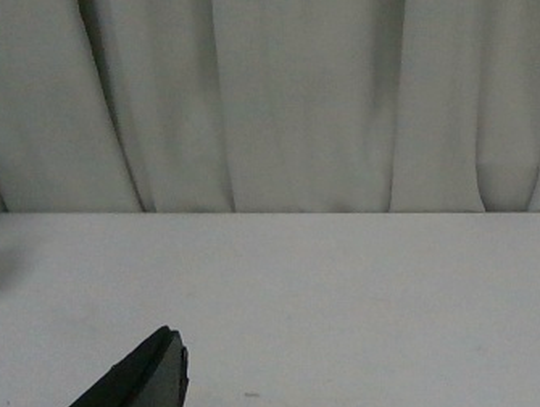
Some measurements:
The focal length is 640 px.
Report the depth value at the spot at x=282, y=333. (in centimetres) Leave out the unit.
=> 48.1
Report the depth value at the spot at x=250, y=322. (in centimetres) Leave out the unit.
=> 49.5
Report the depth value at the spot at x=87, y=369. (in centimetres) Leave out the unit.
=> 47.2
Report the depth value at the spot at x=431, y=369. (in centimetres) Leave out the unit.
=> 43.5
